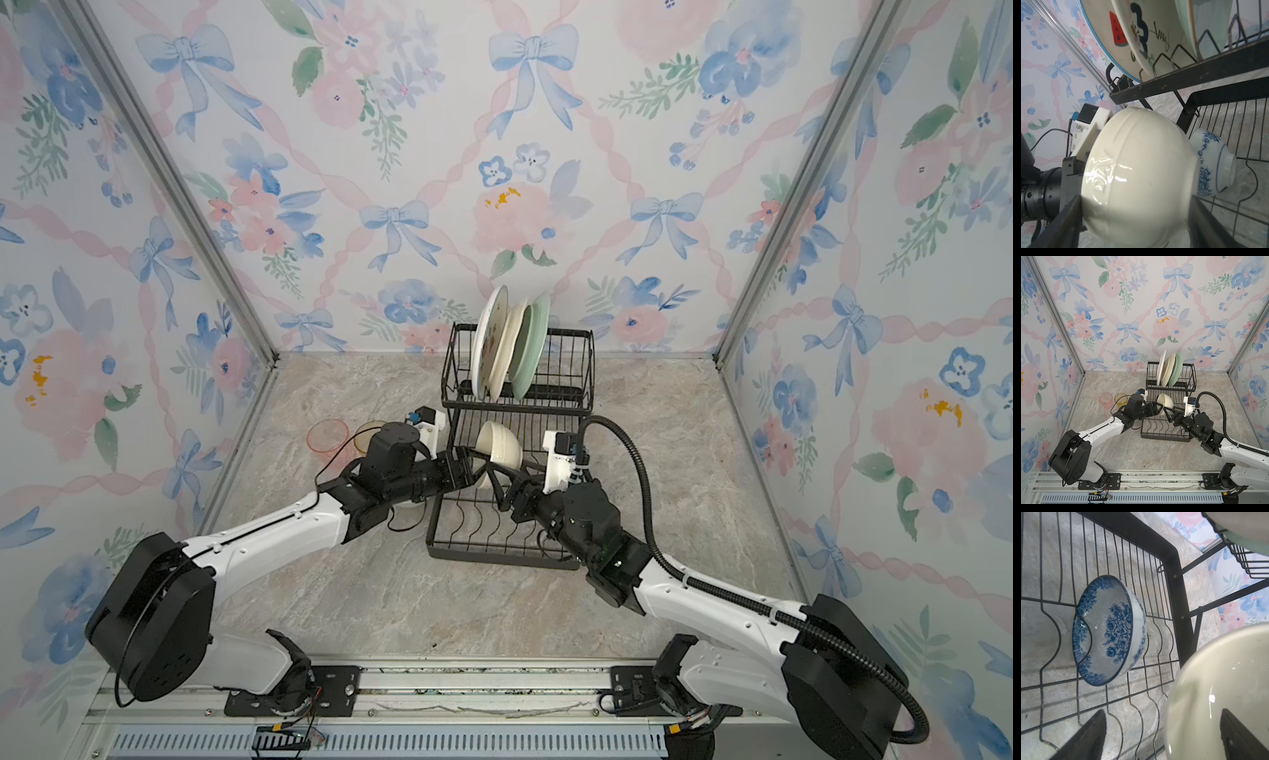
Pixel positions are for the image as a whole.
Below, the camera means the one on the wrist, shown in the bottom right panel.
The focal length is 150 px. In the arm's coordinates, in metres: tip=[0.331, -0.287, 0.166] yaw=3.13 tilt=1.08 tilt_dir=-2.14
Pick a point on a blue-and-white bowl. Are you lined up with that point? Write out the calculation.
Blue-and-white bowl: at (1109, 630)
Where the gripper would land, going straight down: (1162, 717)
Error right in the picture: about 0.011 m (measured parallel to the ground, though from here the point appears left of the landing spot)
Error up in the picture: about 0.097 m
Picture right, in the arm's axes = (cos(yaw), sin(yaw)) = (cos(3.13), sin(3.13)) = (-1.000, 0.012)
Picture up, in the arm's axes = (-sin(yaw), cos(yaw)) = (-0.012, -1.000)
Move = error right * picture right + error up * picture up = 0.011 * (-1.000, 0.012) + 0.097 * (-0.012, -1.000) = (-0.012, -0.097) m
Target = tip + move = (0.331, -0.287) + (-0.012, -0.097) = (0.319, -0.384) m
Length of the move = sqrt((-0.012)^2 + (-0.097)^2) = 0.098 m
Lined up (within 0.02 m)? 0.098 >= 0.02, so no
